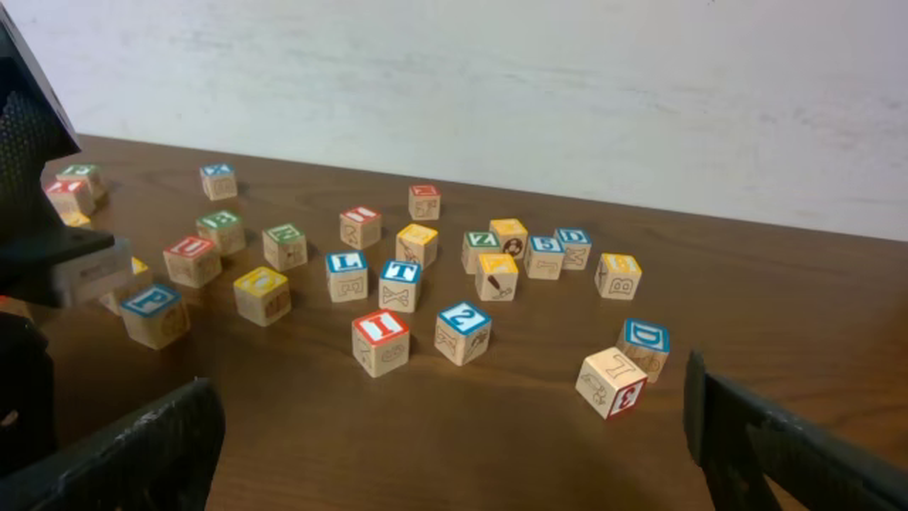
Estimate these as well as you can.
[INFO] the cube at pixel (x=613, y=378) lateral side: Right.
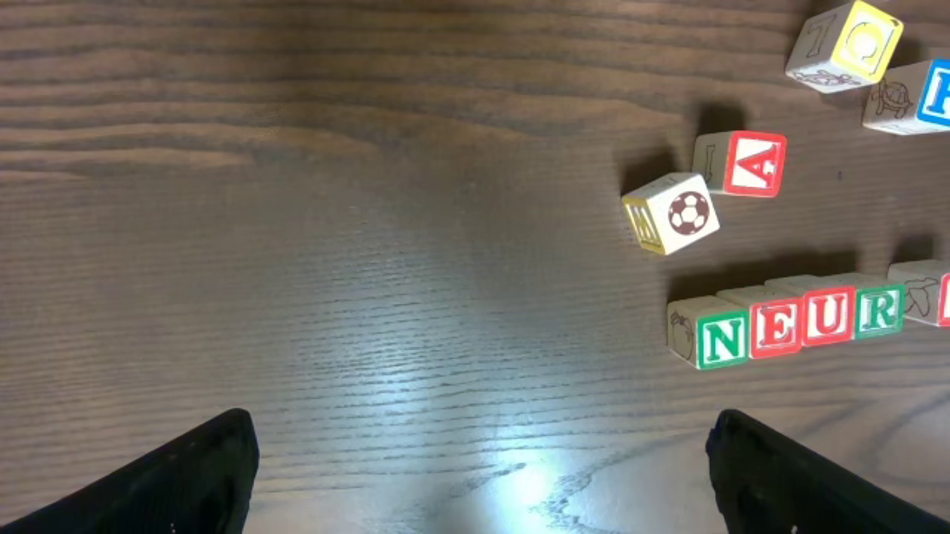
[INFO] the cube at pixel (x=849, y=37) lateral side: Right.
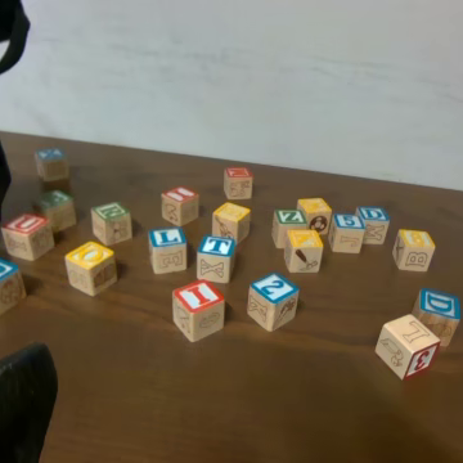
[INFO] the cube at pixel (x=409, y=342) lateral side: Right.
